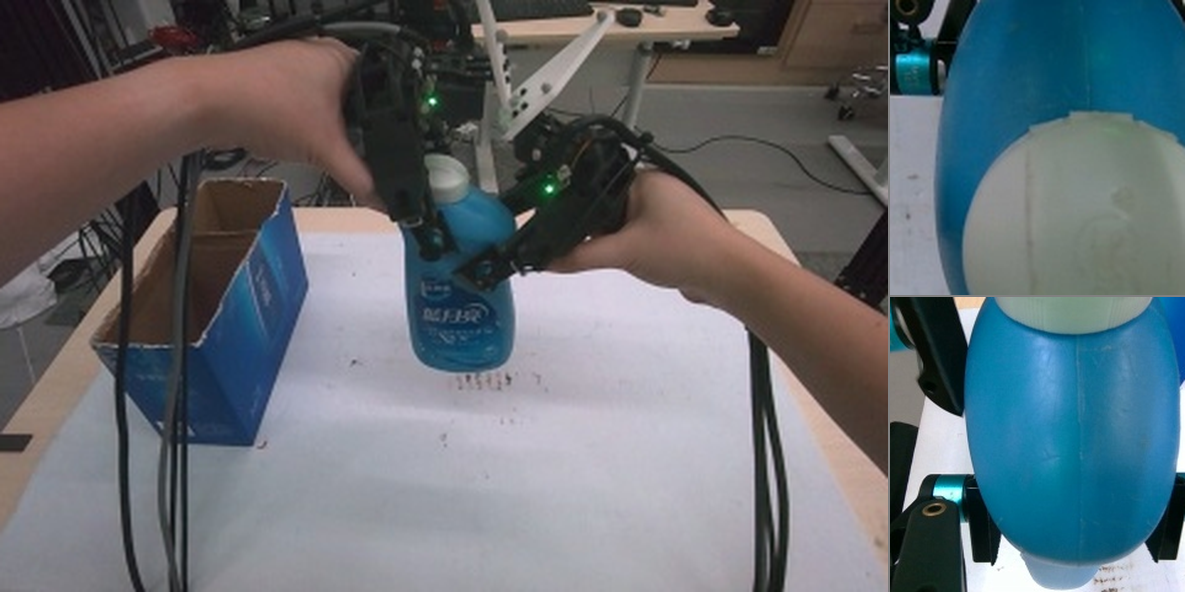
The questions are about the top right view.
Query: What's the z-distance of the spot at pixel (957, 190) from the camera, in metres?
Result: 0.085 m
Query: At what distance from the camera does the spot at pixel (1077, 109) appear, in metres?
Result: 0.064 m
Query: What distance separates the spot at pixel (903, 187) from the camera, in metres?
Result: 0.355 m
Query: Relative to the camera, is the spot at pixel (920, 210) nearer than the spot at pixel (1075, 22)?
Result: no
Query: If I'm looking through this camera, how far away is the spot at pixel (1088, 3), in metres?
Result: 0.074 m
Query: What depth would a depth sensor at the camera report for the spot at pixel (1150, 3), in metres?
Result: 0.095 m
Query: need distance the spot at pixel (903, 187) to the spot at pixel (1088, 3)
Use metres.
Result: 0.309 m
